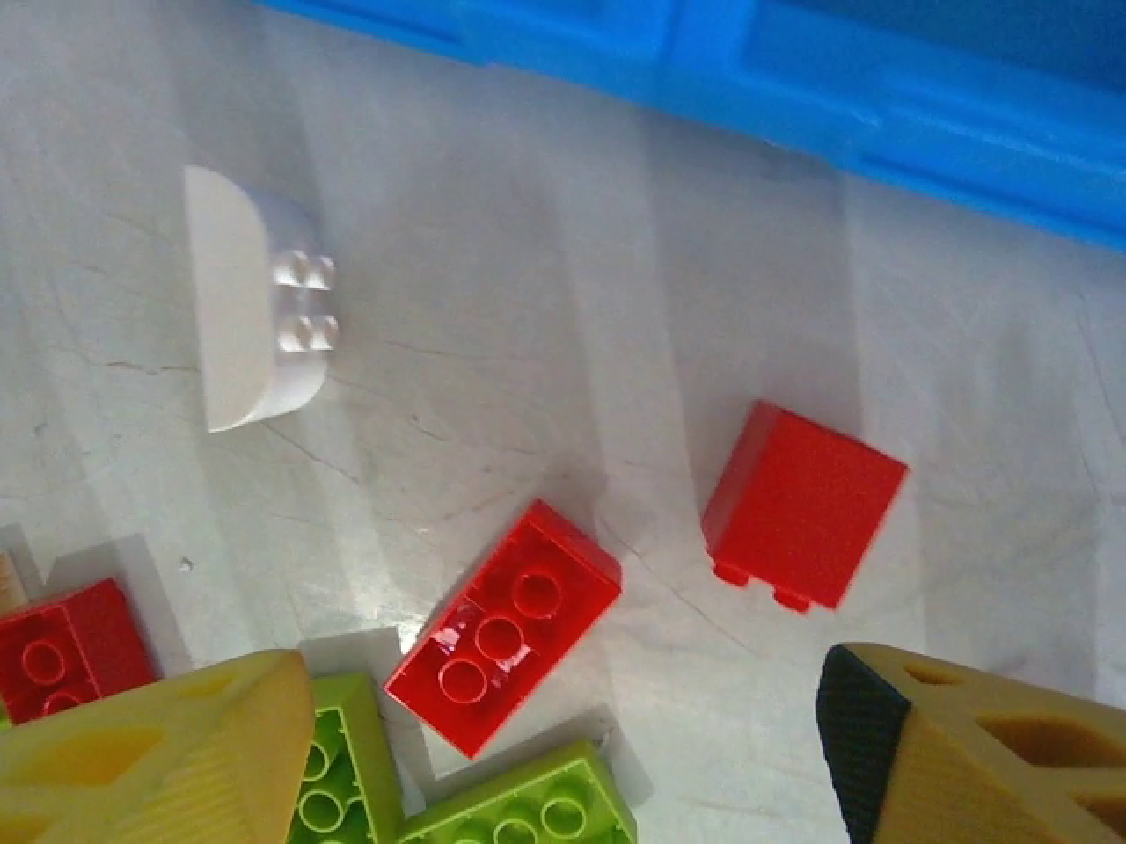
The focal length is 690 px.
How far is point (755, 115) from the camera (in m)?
0.139
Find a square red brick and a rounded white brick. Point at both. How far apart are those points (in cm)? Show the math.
Square red brick: at (803, 503), depth ≈ 15.7 cm
Rounded white brick: at (254, 299), depth ≈ 16.4 cm
Difference in the image plane ≈ 13.7 cm
Depth difference = 16.4 − 15.7 = 0.7 cm
Distance = √(difference in the image plane² + depth difference²) = √(13.7² + 0.7²) = 13.7 cm
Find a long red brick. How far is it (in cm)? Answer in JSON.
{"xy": [505, 623], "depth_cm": 18.1}
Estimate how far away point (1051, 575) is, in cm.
18.4
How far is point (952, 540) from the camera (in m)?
0.186
